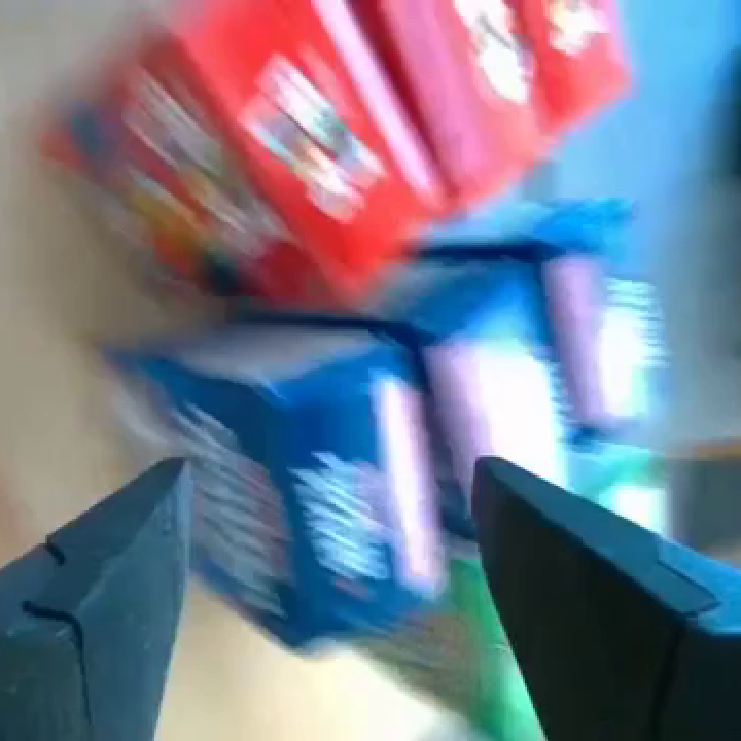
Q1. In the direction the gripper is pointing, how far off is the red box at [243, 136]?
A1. Approximately 54 millimeters.

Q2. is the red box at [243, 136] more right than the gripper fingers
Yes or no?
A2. No.

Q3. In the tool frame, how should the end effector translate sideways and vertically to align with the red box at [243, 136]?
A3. Left by 18 millimeters, then up by 52 millimeters.

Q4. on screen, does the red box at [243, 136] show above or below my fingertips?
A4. Above.

